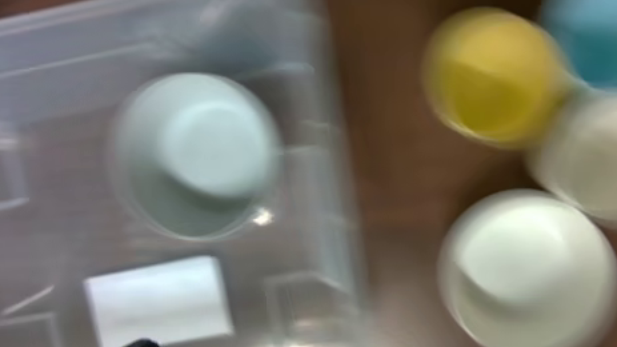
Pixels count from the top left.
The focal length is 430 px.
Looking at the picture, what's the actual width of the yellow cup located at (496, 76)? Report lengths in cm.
The yellow cup located at (496, 76): about 7.7 cm.
